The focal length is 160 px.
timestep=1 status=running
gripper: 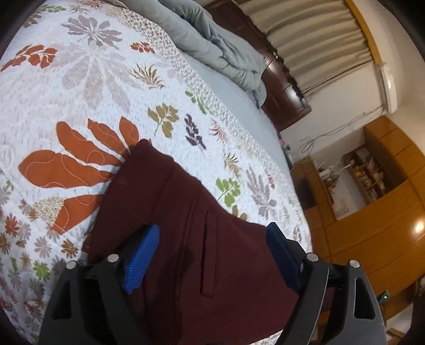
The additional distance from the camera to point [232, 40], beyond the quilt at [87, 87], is 685 millimetres.
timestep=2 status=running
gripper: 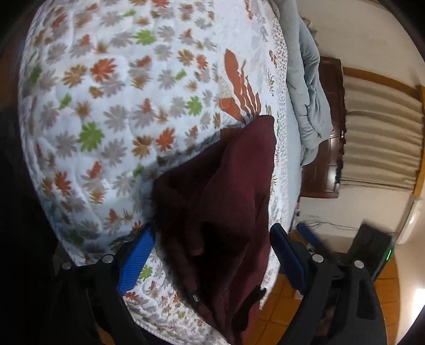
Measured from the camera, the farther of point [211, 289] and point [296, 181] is point [296, 181].
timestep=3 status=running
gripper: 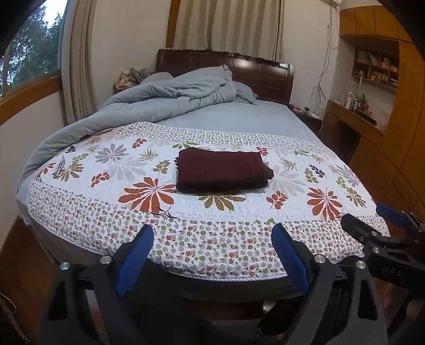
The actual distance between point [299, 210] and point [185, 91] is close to 1154 millimetres.
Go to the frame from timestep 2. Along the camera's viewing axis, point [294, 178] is 1011 millimetres out.
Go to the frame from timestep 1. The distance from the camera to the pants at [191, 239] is 155 millimetres.
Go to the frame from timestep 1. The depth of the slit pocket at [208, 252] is 163 millimetres.
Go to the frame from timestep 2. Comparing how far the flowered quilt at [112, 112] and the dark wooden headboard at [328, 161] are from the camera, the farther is the dark wooden headboard.
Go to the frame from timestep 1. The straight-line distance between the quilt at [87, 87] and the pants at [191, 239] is 208 millimetres.
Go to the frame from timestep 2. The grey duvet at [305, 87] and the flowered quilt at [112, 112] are 986 millimetres apart.
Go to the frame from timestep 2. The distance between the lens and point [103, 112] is 61 millimetres.
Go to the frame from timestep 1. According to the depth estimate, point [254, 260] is 222 millimetres from the camera.
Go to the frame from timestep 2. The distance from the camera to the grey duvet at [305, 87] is 701 millimetres.
